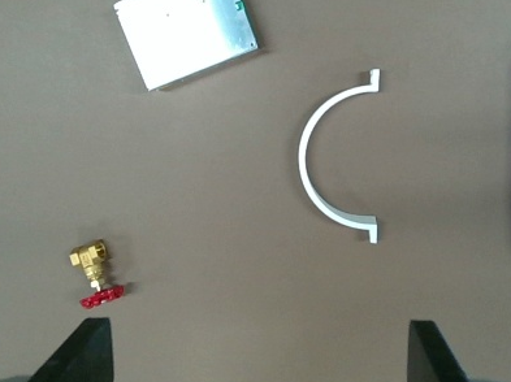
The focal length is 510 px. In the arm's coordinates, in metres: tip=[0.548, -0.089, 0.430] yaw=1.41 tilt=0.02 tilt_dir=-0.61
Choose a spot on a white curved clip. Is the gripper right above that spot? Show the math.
White curved clip: at (363, 222)
Going straight down, the gripper lands at: (287, 169)
Error right in the picture ≈ 0.087 m
Error up in the picture ≈ -0.061 m
Picture right, in the arm's axes = (cos(yaw), sin(yaw)) = (cos(1.41), sin(1.41)) = (0.160, 0.987)
Picture up, in the arm's axes = (-sin(yaw), cos(yaw)) = (-0.987, 0.160)
Move = error right × picture right + error up × picture up = 0.087 × (0.160, 0.987) + (-0.061) × (-0.987, 0.160) = (0.074, 0.076) m
Target = tip + move = (0.548, -0.089) + (0.074, 0.076) = (0.622, -0.013) m
Distance to move = √(0.074² + 0.076²) = 0.106 m
Lined up (within 0.02 m)? 0.106 ≥ 0.02, so no
